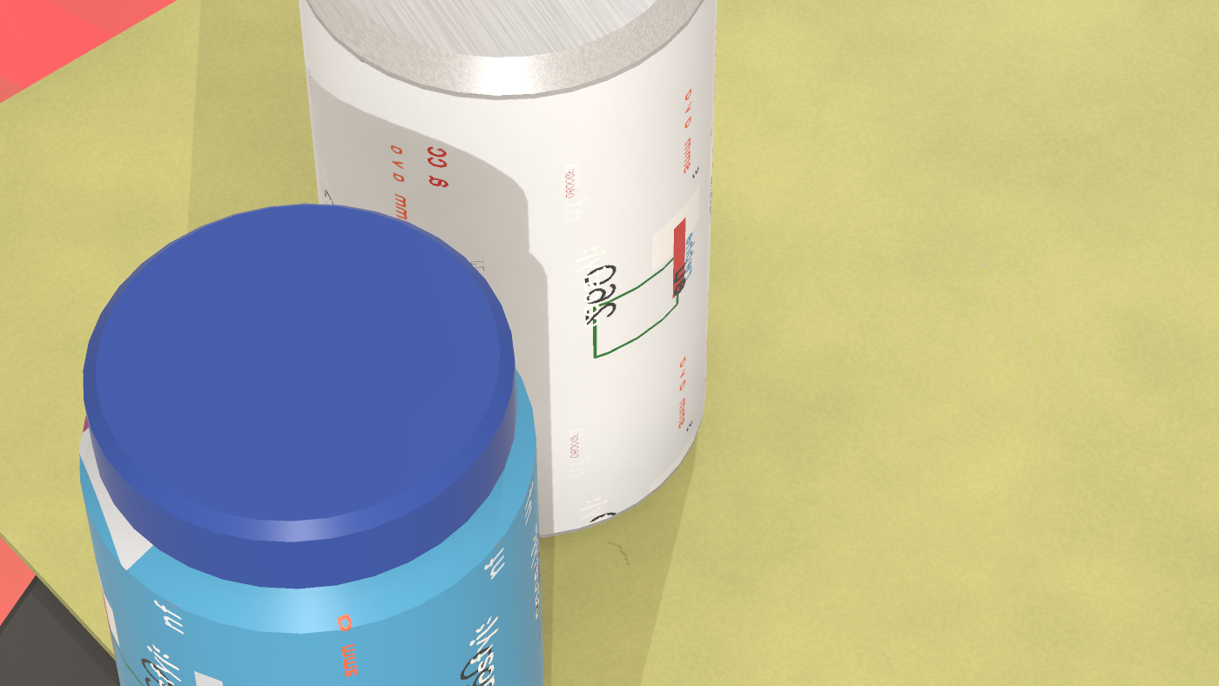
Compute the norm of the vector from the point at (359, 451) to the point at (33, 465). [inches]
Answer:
6.6
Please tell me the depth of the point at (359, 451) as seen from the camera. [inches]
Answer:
19.3
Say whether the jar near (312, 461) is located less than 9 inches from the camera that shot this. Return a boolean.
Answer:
False
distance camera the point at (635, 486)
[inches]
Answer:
24.7
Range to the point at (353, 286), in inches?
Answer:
20.0
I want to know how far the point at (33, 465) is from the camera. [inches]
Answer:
25.3
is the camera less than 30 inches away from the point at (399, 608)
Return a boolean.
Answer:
True
